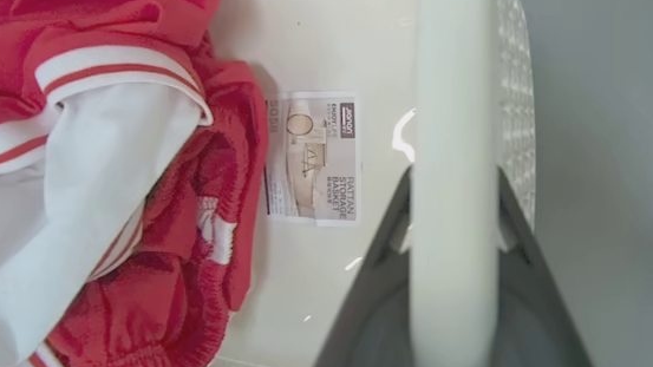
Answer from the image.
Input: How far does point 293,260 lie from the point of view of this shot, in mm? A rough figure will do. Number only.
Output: 269
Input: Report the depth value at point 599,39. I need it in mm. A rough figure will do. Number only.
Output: 261
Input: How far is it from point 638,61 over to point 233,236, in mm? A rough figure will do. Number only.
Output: 202
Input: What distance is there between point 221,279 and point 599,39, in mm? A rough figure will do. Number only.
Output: 206
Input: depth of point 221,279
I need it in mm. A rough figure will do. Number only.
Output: 253
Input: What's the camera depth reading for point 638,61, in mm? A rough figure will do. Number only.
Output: 253
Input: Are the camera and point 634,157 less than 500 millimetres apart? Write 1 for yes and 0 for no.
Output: 1
